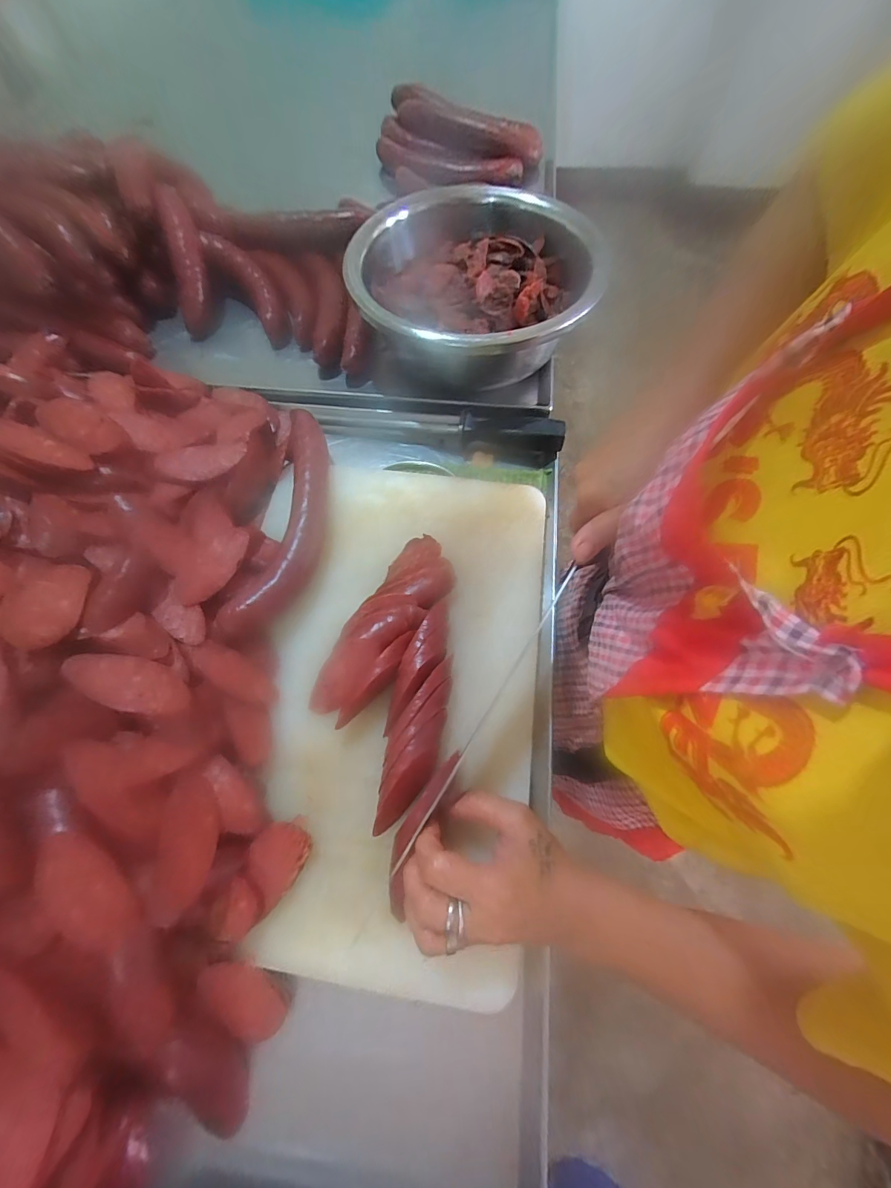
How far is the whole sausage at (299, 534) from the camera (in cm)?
40.9
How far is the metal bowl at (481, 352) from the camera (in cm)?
51.1
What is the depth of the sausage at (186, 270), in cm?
53.1
